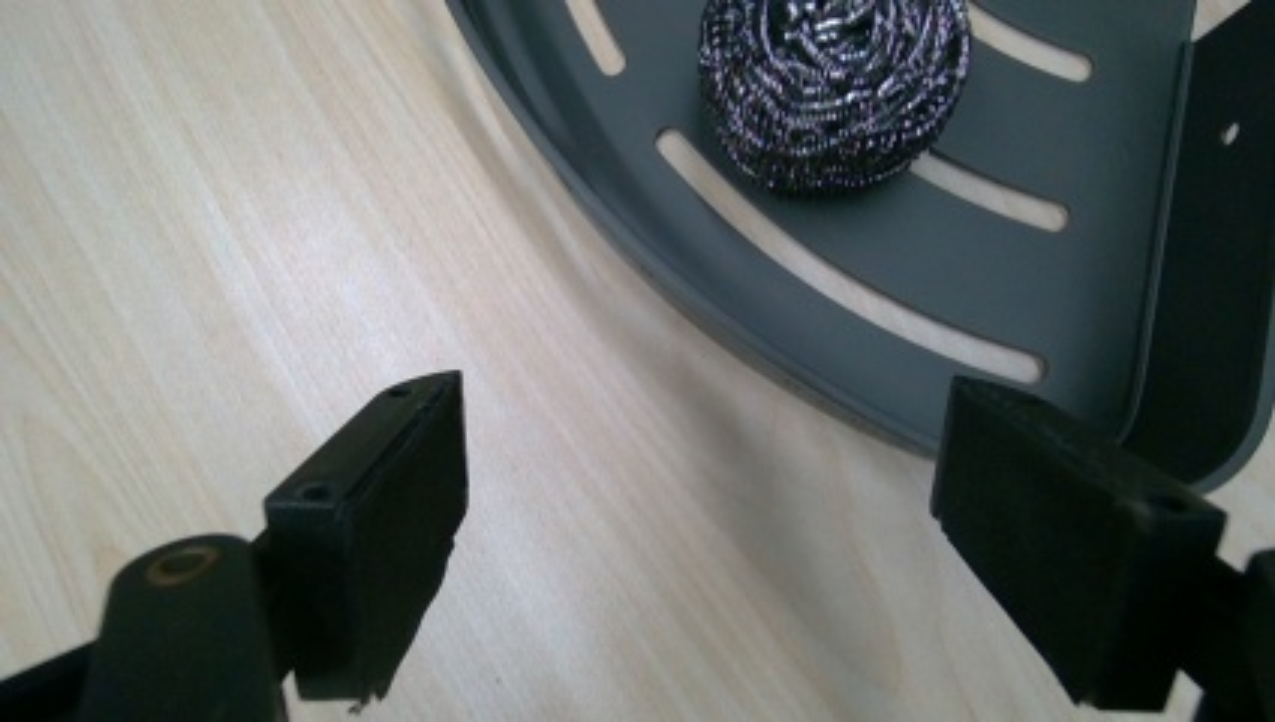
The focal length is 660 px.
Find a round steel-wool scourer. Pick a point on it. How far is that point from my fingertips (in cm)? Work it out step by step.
Where the fingertips would meet: pixel (688, 398), depth ≈ 11.2 cm
Round steel-wool scourer: pixel (831, 73), depth ≈ 13.7 cm
Forward = object depth - fingertip depth = 13.7 - 11.2 = 2.5 cm
Right of the fingertips ≈ 3.2 cm
Down from the fingertips ≈ -6.7 cm
Straight-line distance = √(forward² + right² + down²) = √(2.5² + 3.2² + (-6.7)²) = 7.8 cm
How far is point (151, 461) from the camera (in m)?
0.18
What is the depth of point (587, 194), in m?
0.15
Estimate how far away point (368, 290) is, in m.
0.18
